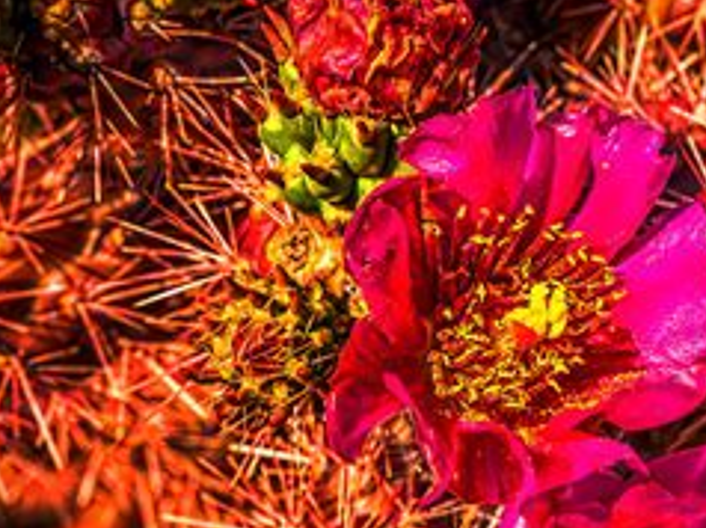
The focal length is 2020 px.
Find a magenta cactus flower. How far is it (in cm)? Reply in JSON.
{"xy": [529, 298], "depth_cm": 33.3}
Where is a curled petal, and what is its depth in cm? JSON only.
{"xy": [677, 292], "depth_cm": 32.8}
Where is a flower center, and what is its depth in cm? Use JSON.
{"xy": [526, 324], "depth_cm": 33.1}
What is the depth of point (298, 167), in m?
0.332
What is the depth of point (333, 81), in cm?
31.8
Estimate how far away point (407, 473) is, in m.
0.362
